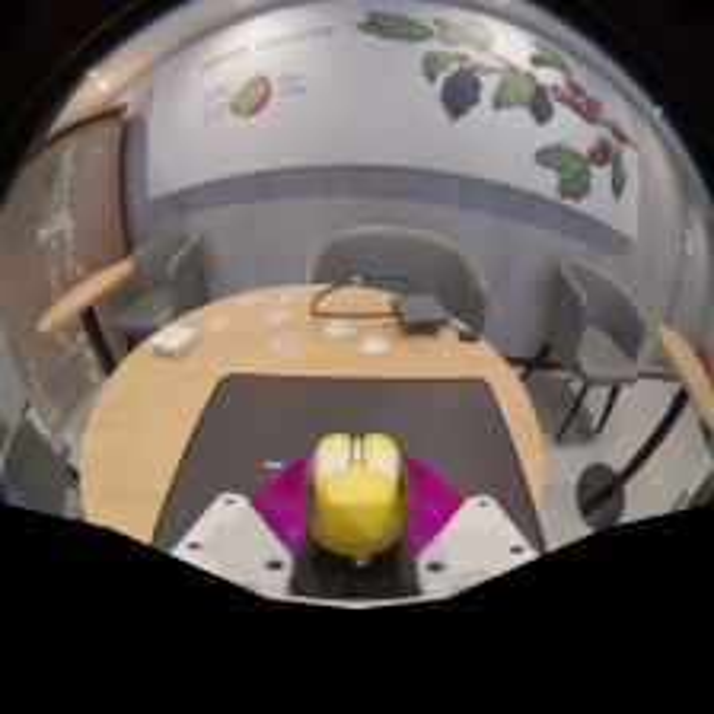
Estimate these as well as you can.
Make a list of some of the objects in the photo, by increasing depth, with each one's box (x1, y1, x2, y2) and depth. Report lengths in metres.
1. black desk mat: [153, 376, 545, 599], 0.245 m
2. small paper sticker: [271, 335, 296, 351], 0.358 m
3. small paper sticker: [360, 335, 389, 354], 0.363 m
4. small paper sticker: [322, 322, 354, 338], 0.386 m
5. small paper sticker: [261, 309, 293, 325], 0.411 m
6. gray chair: [306, 226, 488, 335], 1.031 m
7. gray chair: [108, 233, 207, 347], 1.433 m

